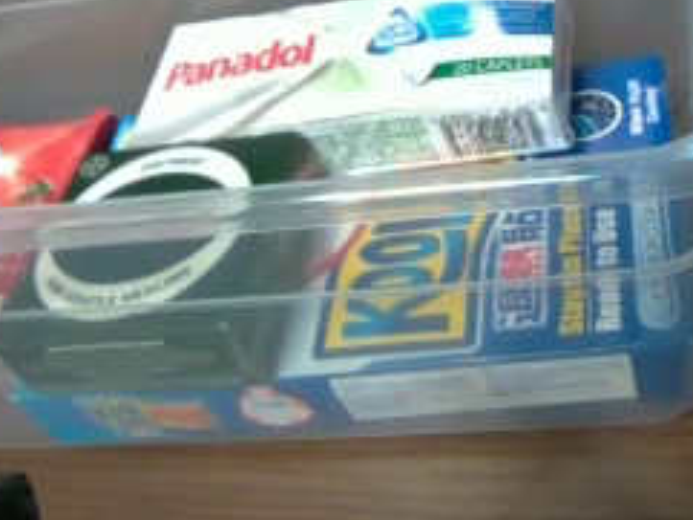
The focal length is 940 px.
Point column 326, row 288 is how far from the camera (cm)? Roughly 19.9 centimeters.
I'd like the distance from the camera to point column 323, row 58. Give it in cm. About 25.5 centimeters from the camera.
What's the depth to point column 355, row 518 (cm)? It's about 23.1 centimeters away.
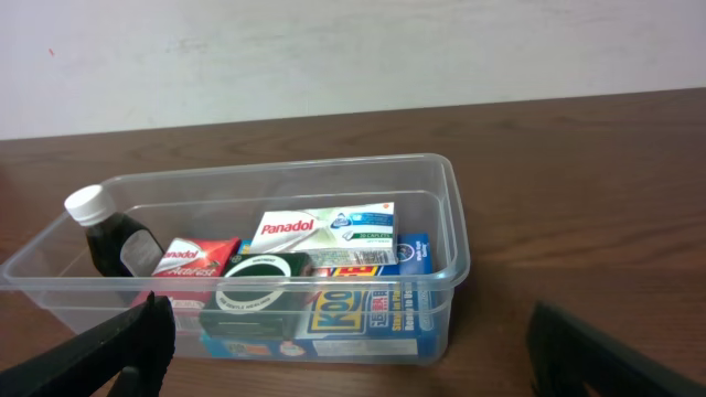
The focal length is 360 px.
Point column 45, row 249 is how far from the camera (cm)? Roughly 27.6 centimeters.
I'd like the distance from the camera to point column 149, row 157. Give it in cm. About 60.6 centimeters from the camera.
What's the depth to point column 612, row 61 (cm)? It's about 50.2 centimeters away.
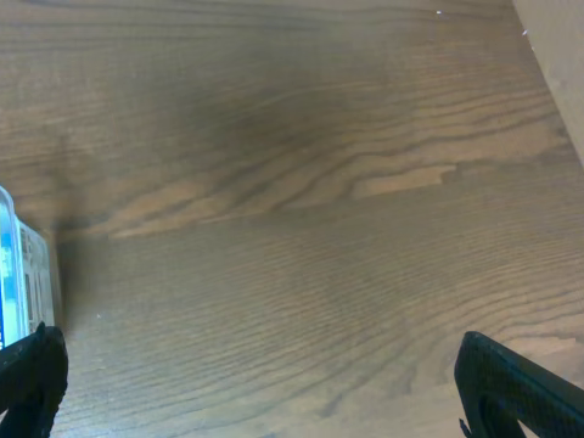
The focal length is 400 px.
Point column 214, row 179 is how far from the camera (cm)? Roughly 36.1 centimeters.
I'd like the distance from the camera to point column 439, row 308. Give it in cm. About 38.1 centimeters from the camera.
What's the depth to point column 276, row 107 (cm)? It's about 39.5 centimeters away.
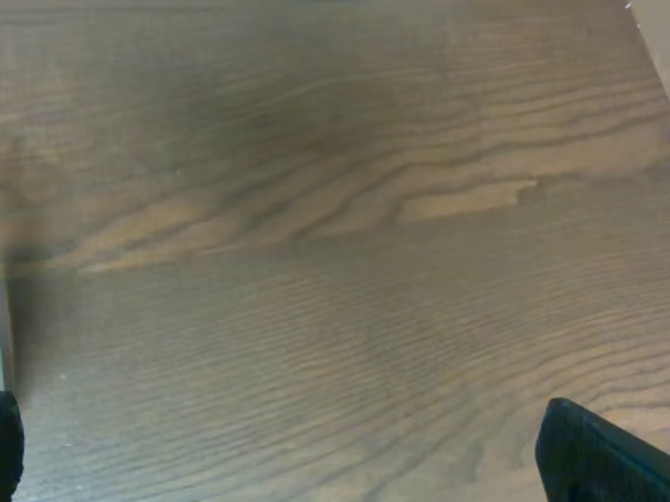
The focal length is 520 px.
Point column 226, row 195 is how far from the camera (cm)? Roughly 36.1 centimeters.
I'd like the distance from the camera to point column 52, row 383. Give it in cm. About 30.2 centimeters from the camera.
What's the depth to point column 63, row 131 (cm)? It's about 34.1 centimeters away.
